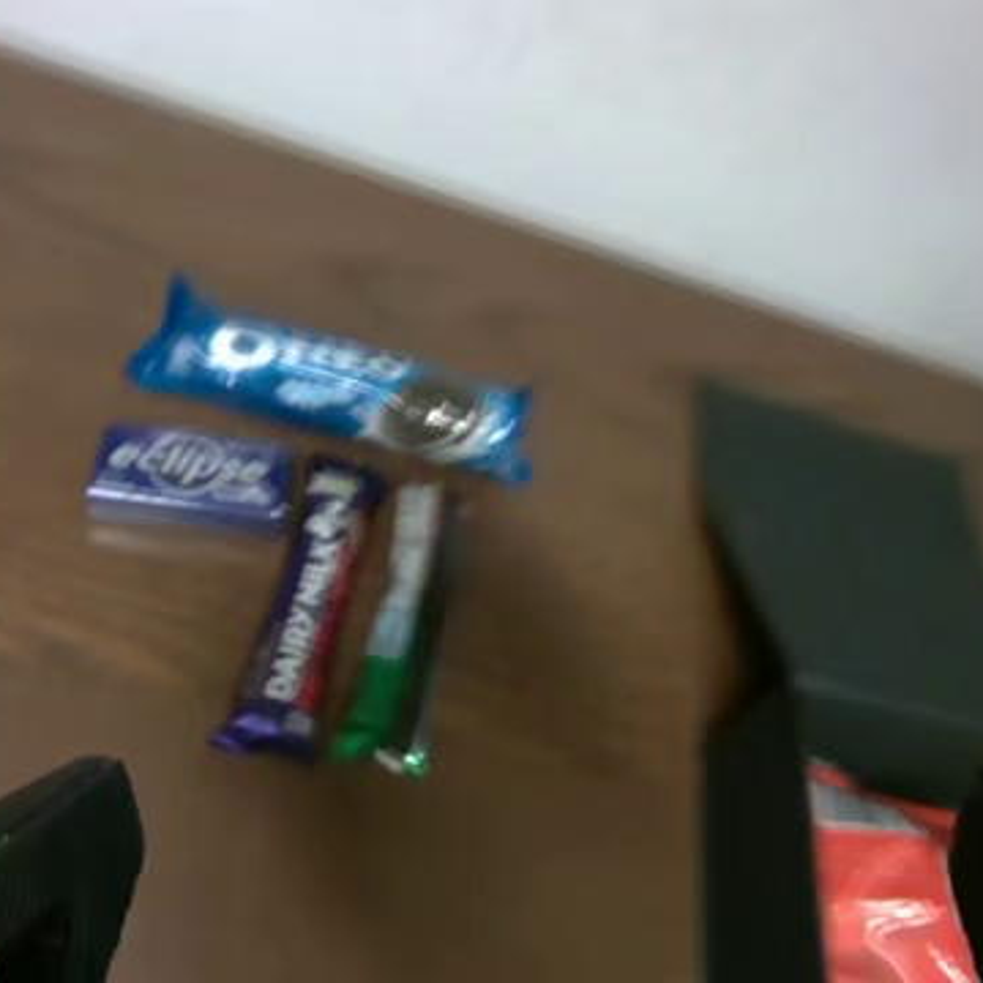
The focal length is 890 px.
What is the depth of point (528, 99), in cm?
55.0
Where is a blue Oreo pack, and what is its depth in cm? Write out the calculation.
Position in the image: (323, 383)
Endpoints: (159, 331), (522, 424)
Size in pixels = sqrt((522 - 159)^2 + (424 - 331)^2) = 375 px
Real size ≈ 17.0 cm
Depth = focal length * real size / size in pixels = 890 * 17.0 / 375 = 40.3 cm
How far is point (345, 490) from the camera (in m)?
0.40
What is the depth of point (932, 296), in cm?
63.4
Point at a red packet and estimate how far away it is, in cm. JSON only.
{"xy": [880, 836], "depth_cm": 34.2}
